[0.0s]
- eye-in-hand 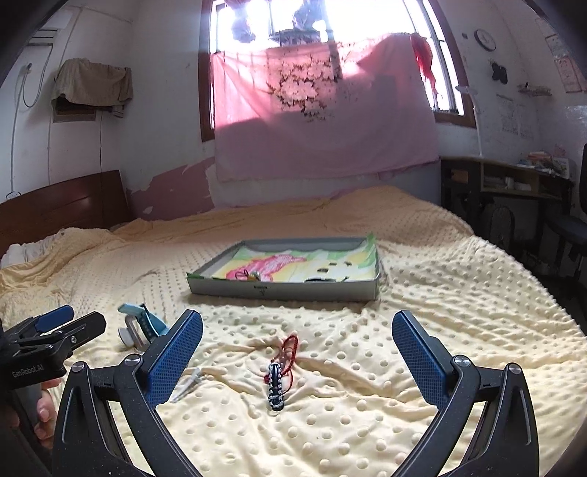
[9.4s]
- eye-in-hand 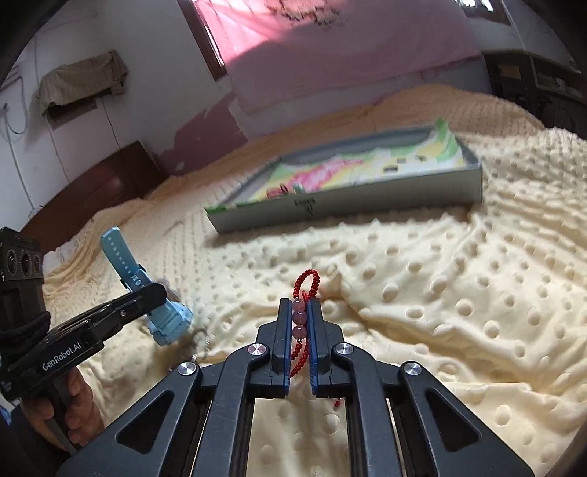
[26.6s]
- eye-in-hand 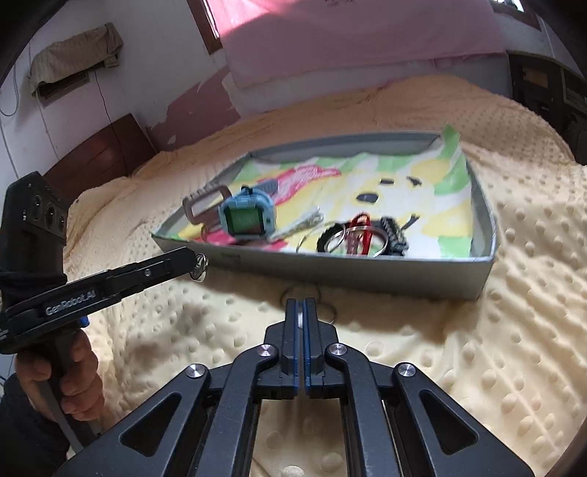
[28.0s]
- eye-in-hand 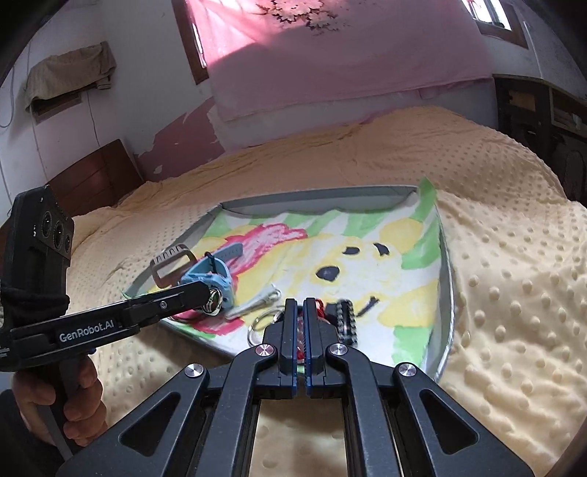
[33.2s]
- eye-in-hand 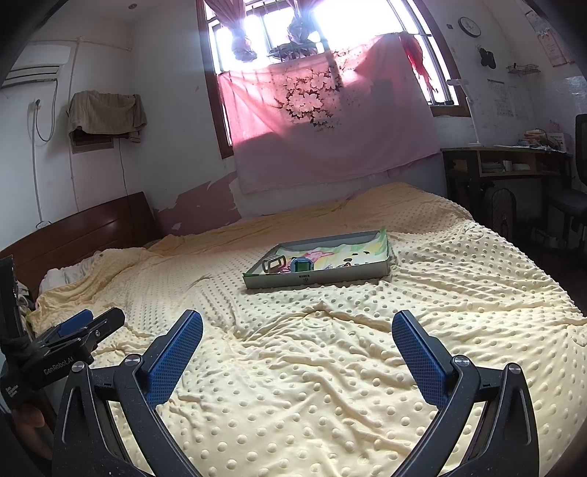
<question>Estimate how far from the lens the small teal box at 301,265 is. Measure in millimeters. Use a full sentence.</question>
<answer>The camera is separated from the small teal box at 301,265 by 531 mm.</answer>
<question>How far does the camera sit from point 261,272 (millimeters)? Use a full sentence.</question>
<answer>Point 261,272 is at a depth of 630 mm.</answer>
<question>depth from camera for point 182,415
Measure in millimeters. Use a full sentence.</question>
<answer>Point 182,415 sits 201 mm from the camera.</answer>
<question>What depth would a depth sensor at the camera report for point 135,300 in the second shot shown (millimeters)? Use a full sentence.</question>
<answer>The range from the camera to point 135,300 in the second shot shown is 123 mm.</answer>
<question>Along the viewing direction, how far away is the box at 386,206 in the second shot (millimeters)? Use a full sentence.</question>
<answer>Looking through the camera, the box at 386,206 in the second shot is about 195 mm away.</answer>
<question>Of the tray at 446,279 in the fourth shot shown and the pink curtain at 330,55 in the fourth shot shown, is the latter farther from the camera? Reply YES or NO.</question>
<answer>YES.</answer>
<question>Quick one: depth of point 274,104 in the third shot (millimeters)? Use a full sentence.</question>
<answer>The distance between the lens and point 274,104 in the third shot is 987 mm.</answer>
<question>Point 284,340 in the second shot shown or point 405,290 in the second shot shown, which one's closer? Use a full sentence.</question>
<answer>In the comparison between point 405,290 in the second shot shown and point 284,340 in the second shot shown, the closer to the camera is point 284,340 in the second shot shown.</answer>
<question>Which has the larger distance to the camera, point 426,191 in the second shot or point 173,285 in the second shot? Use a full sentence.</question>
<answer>Between point 426,191 in the second shot and point 173,285 in the second shot, the greater distance from the camera belongs to point 173,285 in the second shot.</answer>
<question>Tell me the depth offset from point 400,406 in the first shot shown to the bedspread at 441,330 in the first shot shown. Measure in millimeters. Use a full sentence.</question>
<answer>Seen from the camera, the bedspread at 441,330 in the first shot shown lies further off than point 400,406 in the first shot shown by about 85 mm.</answer>
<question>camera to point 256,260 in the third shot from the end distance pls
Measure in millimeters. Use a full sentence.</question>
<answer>The camera sees point 256,260 in the third shot from the end at a depth of 161 mm.</answer>
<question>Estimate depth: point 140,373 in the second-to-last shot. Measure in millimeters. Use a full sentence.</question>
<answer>The camera depth at point 140,373 in the second-to-last shot is 158 mm.</answer>
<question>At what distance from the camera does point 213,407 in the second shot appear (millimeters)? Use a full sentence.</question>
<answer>The z-distance from the camera to point 213,407 in the second shot is 49 mm.</answer>
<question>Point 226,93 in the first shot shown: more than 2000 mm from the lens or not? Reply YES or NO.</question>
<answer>NO.</answer>
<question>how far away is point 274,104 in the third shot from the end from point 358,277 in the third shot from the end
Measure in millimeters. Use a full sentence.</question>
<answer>Going straight from point 358,277 in the third shot from the end to point 274,104 in the third shot from the end covers 1152 mm.</answer>
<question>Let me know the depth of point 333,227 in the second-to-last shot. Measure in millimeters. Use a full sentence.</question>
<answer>The estimated depth of point 333,227 in the second-to-last shot from the camera is 280 mm.</answer>
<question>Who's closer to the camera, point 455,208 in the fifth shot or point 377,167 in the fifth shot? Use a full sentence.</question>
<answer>When point 455,208 in the fifth shot and point 377,167 in the fifth shot are compared by distance to the camera, the closer is point 455,208 in the fifth shot.</answer>
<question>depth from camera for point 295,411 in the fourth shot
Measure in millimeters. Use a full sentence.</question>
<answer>From where the picture was taken, point 295,411 in the fourth shot is about 111 mm away.</answer>
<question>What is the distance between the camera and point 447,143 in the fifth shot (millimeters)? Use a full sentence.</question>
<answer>The camera sees point 447,143 in the fifth shot at a depth of 1079 mm.</answer>
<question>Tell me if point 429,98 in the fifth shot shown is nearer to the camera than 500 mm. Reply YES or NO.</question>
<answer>NO.</answer>
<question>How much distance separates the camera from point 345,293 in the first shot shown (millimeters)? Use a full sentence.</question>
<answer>Relative to the camera, point 345,293 in the first shot shown sits at a depth of 321 mm.</answer>
